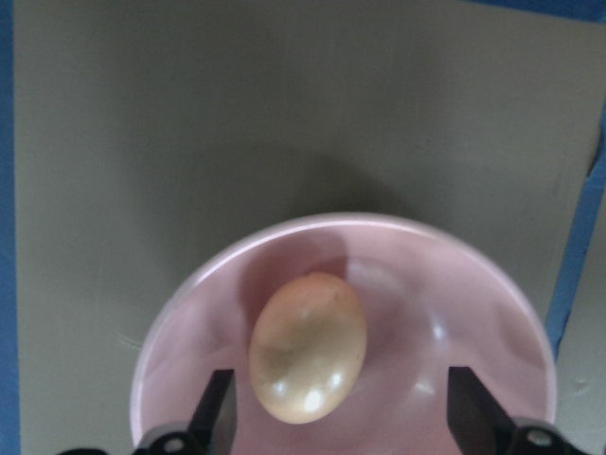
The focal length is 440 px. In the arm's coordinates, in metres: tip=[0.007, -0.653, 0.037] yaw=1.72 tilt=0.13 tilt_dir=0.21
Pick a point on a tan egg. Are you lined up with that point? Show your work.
Tan egg: pixel (308, 345)
Spot straight below the gripper: (339, 386)
Gap right in the image ≈ -0.011 m
Gap up in the image ≈ 0.018 m
Image right, in the arm's axes = (cos(yaw), sin(yaw)) = (cos(1.72), sin(1.72)) = (-0.149, 0.989)
Image up, in the arm's axes = (-sin(yaw), cos(yaw)) = (-0.989, -0.149)
Move = gap right × image right + gap up × image up = -0.011 × (-0.149, 0.989) + 0.018 × (-0.989, -0.149) = (-0.016, -0.014) m
New position = tip + move = (0.007, -0.653) + (-0.016, -0.014) = (-0.009, -0.667) m
Distance to move = √((-0.016)² + (-0.014)²) = 0.021 m
Lined up (within 0.02 m)? 0.021 ≥ 0.02, so no
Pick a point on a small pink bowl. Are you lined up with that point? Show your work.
Small pink bowl: pixel (455, 304)
Spot straight below the gripper: (339, 386)
Gap right in the image ≈ 0.044 m
Gap up in the image ≈ 0.029 m
Image right, in the arm's axes = (cos(yaw), sin(yaw)) = (cos(1.72), sin(1.72)) = (-0.149, 0.989)
Image up, in the arm's axes = (-sin(yaw), cos(yaw)) = (-0.989, -0.149)
Move = gap right × image right + gap up × image up = 0.044 × (-0.149, 0.989) + 0.029 × (-0.989, -0.149) = (-0.035, 0.039) m
New position = tip + move = (0.007, -0.653) + (-0.035, 0.039) = (-0.028, -0.614) m
Distance to move = √((-0.035)² + 0.039²) = 0.052 m
Lined up (within 0.02 m)? 0.052 ≥ 0.02, so no
